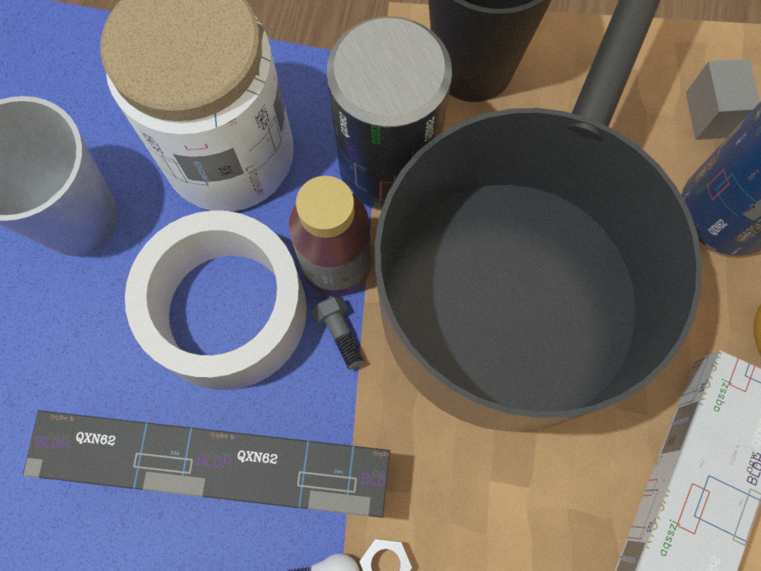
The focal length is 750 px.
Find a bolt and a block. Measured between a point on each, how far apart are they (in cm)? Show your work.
Bolt: pixel (339, 328), depth ≈ 46.3 cm
Block: pixel (721, 97), depth ≈ 48.1 cm
Offset in the image plane ≈ 28.4 cm
Depth offset = 48.1 - 46.3 = 1.8 cm
Total distance = √(offset in the image plane² + depth offset²) = √(28.4² + 1.8²) = 28.5 cm
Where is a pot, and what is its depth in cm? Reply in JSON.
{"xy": [539, 256], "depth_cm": 48.8}
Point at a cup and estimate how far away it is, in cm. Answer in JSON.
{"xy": [44, 172], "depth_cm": 48.4}
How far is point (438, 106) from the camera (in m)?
0.392
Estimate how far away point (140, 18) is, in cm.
39.0
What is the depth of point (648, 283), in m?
0.456
